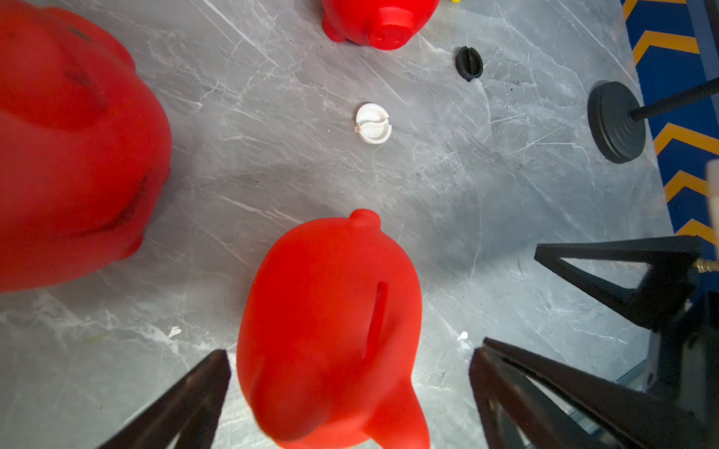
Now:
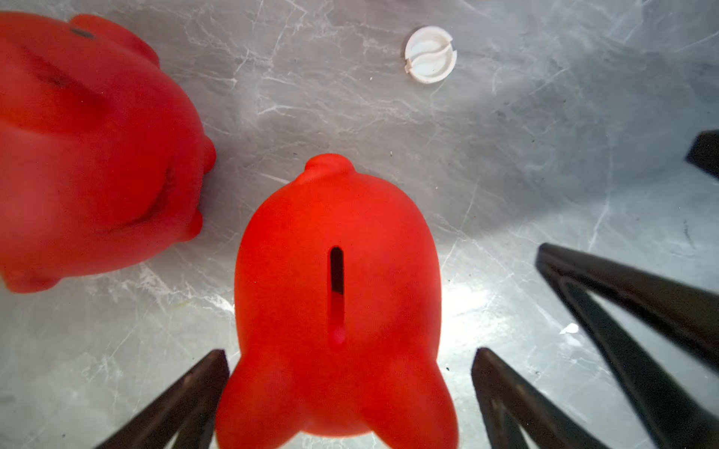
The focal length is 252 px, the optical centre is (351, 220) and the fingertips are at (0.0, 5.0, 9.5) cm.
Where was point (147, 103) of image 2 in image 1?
[137, 113]
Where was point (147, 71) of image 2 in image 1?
[135, 82]
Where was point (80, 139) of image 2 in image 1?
[71, 135]
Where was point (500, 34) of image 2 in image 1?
[417, 120]
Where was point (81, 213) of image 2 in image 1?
[59, 210]
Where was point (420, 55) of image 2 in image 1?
[366, 122]
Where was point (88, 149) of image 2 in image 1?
[78, 146]
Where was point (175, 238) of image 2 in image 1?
[118, 255]
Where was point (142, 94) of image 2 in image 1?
[133, 104]
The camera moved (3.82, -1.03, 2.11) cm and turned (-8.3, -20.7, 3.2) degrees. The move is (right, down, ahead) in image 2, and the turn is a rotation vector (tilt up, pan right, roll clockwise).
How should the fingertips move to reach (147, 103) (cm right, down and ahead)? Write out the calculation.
In image 1: (137, 113)
Lens distortion: small
Corrected for the turn = (137, 113) rotated by (8.3, 20.7, -3.2) degrees = (248, 103)
Shift in x = 248 - 147 = 101 px
Pixels from centre = 248 - 351 = -103 px
Depth = (focal length * move right - pixels from centre * move ahead) / shift = (252 * 3.82 - (-103) * 2.11) / 101 = (962.64 - (-217.33)) / 101 = 1179.97 / 101 = 11.7 cm
Right of the camera ≈ -9.5 cm
Down from the camera ≈ -5.1 cm
Offset = (right, down, depth) - fingertips = (-9.5, -5.1, 11.7) - (0.0, 5.0, 9.5) = (-9.5, -10.1, 2.2) cm
Would the fingertips close on that exact spot? no
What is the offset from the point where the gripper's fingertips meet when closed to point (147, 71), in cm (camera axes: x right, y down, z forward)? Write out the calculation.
In image 1: (135, 82)
Lens distortion: small
Corrected for the turn = (135, 82) rotated by (8.3, 20.7, -3.2) degrees = (243, 75)
Shift in x = 243 - 147 = 96 px
Pixels from centre = 243 - 351 = -108 px
Depth = (focal length * move right - pixels from centre * move ahead) / shift = (252 * 3.82 - (-108) * 2.11) / 96 = (962.64 - (-227.88)) / 96 = 1190.52 / 96 = 12.4 cm
Right of the camera ≈ -10.0 cm
Down from the camera ≈ -6.9 cm
Offset = (right, down, depth) - fingertips = (-10.0, -6.9, 12.4) - (0.0, 5.0, 9.5) = (-10.0, -11.9, 2.9) cm
Would the fingertips close on that exact spot? no
